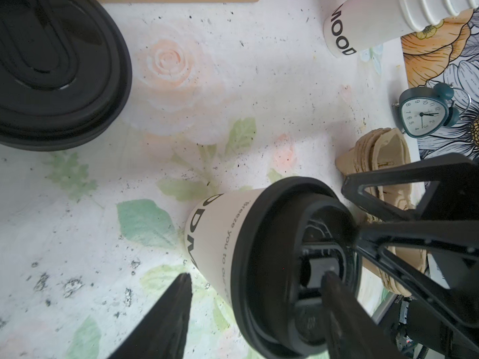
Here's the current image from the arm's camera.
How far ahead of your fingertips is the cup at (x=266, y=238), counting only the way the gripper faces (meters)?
0.019 m.
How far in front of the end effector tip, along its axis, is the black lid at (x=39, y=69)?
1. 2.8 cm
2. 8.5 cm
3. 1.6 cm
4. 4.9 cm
4.
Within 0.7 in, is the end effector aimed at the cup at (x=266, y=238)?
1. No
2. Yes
2.
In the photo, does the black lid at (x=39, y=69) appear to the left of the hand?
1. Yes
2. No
1.
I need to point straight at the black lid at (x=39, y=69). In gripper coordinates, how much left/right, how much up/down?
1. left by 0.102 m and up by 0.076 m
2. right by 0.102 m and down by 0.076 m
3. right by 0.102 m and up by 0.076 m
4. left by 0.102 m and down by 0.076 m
1.
